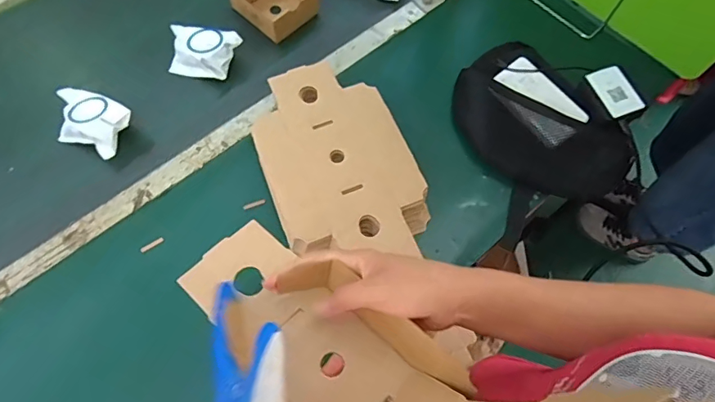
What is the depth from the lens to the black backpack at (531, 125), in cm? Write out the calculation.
Edge pixels: (461, 70), (615, 189)
Actual size across the line of sight ≈ 28.6 cm
Apparent size = √((615 − 461)² + (189 − 70)²) = 195 px
Focal length ≈ 470 px
Distance = focal length × actual size / apparent size = 470 × 28.6 / 195 = 68.9 cm
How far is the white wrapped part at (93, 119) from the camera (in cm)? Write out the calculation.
Edge pixels: (56, 93), (129, 123)
Actual size across the line of sight ≈ 11.3 cm
Apparent size = √((129 − 56)² + (123 − 93)²) = 79 px
Distance = focal length × actual size / apparent size = 470 × 11.3 / 79 = 67.2 cm
